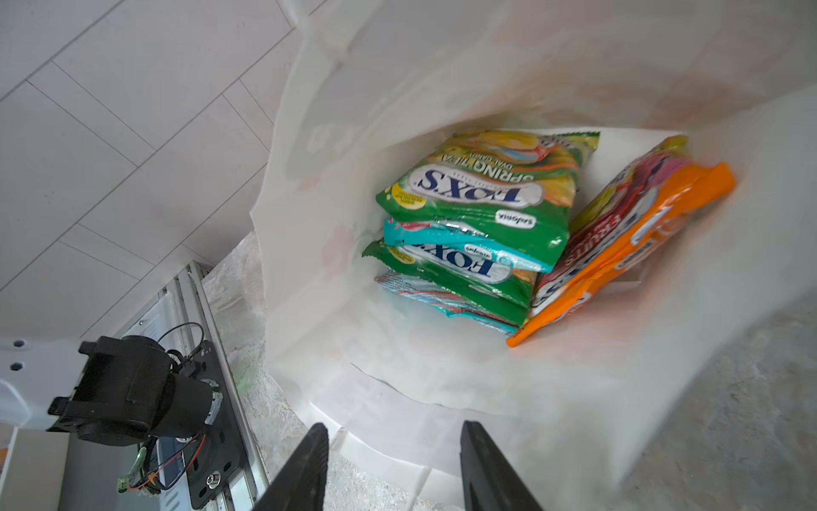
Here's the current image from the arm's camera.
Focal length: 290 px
Would the orange packet located at 642,206 have to shift right in the image to move horizontally toward the green packet located at 486,282?
No.
Which is horizontally closer to the left edge of the image, the orange packet located at 642,206 or the green packet located at 486,282?
The green packet.
